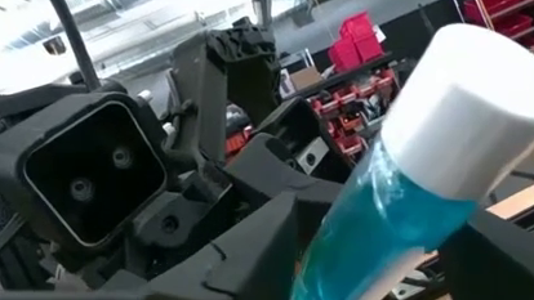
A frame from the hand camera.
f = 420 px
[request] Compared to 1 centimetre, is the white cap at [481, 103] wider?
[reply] Yes
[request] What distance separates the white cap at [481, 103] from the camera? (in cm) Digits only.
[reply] 5.5
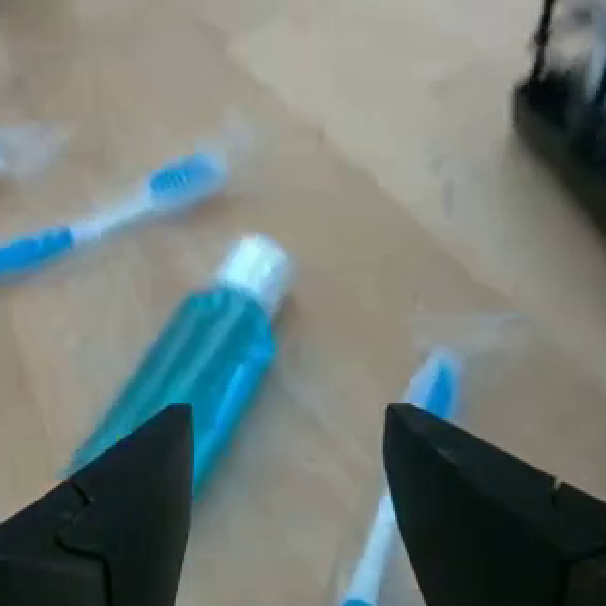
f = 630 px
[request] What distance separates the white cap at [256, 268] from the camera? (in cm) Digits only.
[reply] 18.7
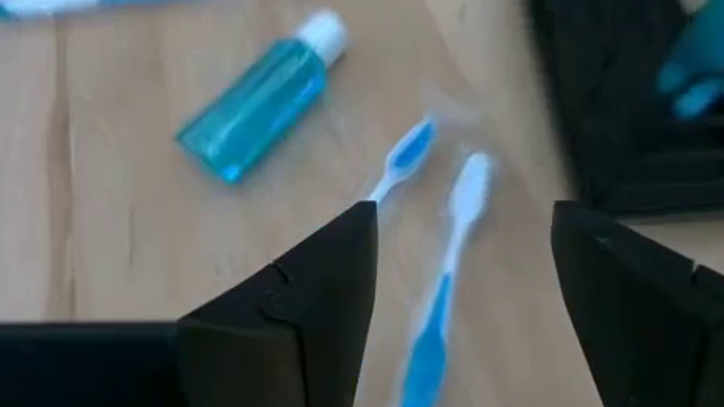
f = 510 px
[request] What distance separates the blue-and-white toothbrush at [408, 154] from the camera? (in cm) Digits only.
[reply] 21.2
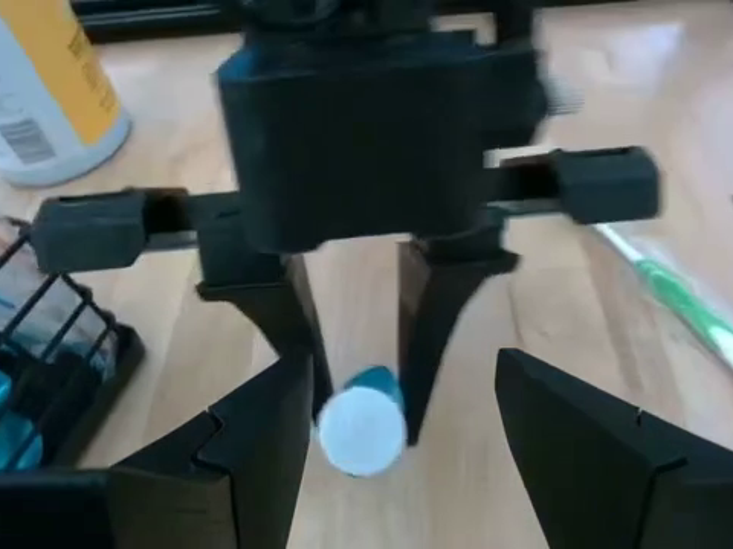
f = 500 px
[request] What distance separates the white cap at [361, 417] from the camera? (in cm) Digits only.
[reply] 12.7
